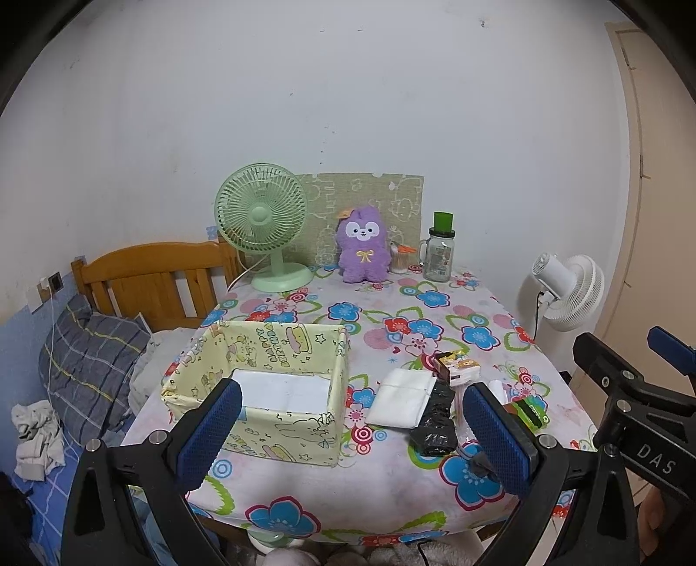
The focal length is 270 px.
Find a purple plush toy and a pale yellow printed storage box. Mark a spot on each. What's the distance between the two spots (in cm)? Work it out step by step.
Purple plush toy: at (361, 234), depth ≈ 69.5 cm
Pale yellow printed storage box: at (296, 348), depth ≈ 36.3 cm
Difference in the image plane ≈ 26.7 cm
Depth difference = 69.5 - 36.3 = 33.2 cm
Total distance = √(difference in the image plane² + depth difference²) = √(26.7² + 33.2²) = 42.6 cm
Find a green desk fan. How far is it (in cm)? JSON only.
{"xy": [262, 201], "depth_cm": 52.5}
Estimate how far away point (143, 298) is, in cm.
82.6
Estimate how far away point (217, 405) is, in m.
0.084
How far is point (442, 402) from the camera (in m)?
0.308
